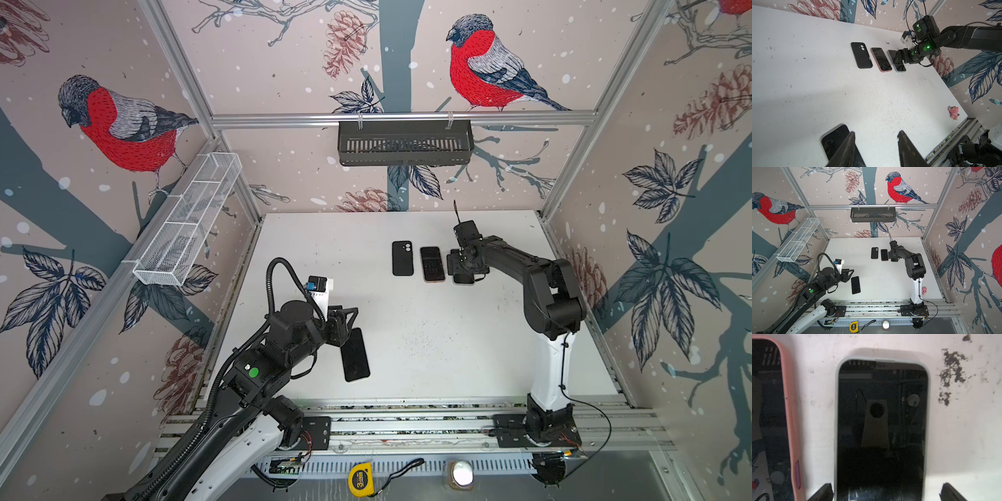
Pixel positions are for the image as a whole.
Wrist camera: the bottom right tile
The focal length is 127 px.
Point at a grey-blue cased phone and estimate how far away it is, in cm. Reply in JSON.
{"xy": [881, 423], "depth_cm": 10.2}
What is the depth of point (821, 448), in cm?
10.6
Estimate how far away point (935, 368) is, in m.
0.114
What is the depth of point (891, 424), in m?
0.103
